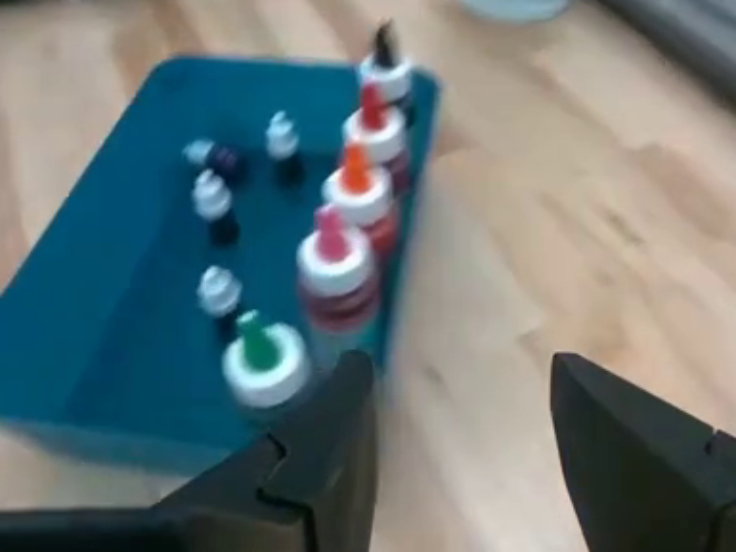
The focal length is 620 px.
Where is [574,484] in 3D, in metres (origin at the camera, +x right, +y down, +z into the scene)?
(0.031, 0.032, 0.092)

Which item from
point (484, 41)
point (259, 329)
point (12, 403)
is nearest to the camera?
point (259, 329)

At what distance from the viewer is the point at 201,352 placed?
0.353 m

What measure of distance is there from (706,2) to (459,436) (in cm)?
52.9

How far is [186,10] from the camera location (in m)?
0.578

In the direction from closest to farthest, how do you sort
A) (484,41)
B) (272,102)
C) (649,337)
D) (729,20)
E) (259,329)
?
1. (259,329)
2. (649,337)
3. (272,102)
4. (484,41)
5. (729,20)

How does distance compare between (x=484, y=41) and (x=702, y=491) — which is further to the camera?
(x=484, y=41)

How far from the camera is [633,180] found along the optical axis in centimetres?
40.8

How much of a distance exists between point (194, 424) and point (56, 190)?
219mm

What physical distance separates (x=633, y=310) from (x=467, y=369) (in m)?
0.104

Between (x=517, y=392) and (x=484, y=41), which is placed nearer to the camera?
(x=517, y=392)

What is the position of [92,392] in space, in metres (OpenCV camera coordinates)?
(-0.147, 0.063, 0.343)

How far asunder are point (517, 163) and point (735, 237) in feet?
0.483

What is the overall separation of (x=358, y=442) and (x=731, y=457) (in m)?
0.044

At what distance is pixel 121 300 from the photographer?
369 millimetres

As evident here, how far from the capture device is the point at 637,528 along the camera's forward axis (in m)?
0.073

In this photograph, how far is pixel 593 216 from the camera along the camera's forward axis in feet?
1.285

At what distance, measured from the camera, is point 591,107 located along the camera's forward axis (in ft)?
1.495

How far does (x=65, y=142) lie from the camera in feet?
1.554

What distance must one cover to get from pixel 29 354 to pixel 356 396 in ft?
0.889

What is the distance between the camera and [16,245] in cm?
41.3

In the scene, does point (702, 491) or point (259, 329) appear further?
point (259, 329)

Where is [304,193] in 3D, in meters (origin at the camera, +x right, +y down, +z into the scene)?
(-0.042, -0.055, 0.420)
